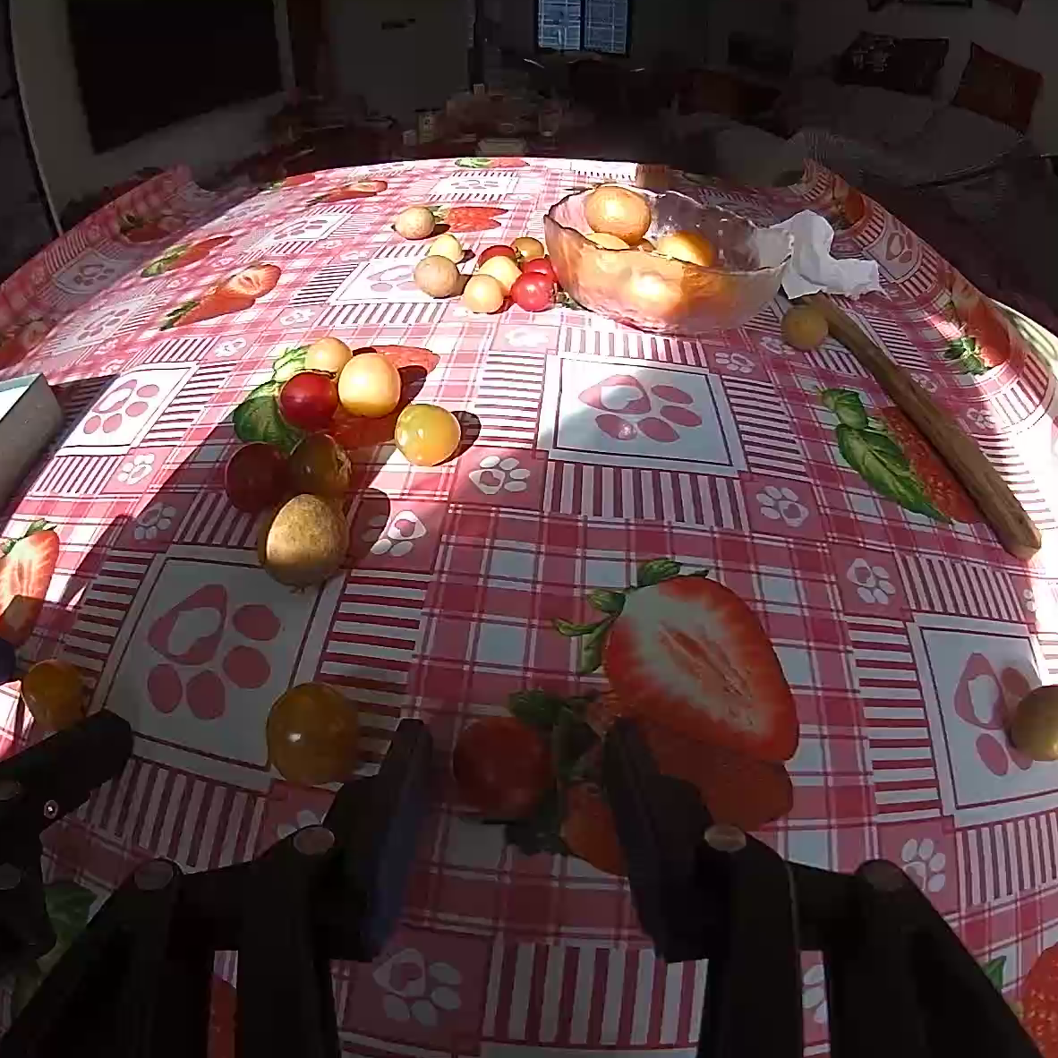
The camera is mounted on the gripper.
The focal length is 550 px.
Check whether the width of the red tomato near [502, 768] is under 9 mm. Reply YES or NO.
NO

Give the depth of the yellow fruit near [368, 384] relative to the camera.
182 mm

